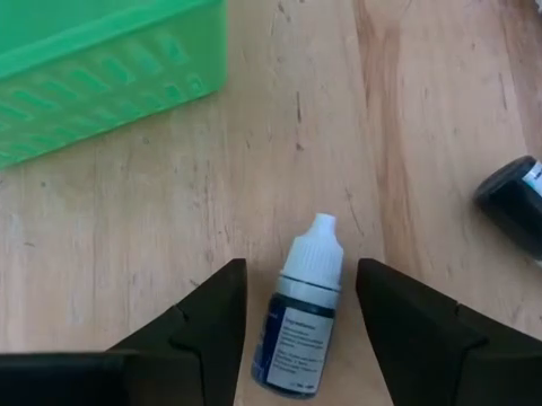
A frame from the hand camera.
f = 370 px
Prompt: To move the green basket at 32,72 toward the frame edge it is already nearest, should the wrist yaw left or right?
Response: Right

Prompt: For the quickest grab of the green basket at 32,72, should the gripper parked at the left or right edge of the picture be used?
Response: Left

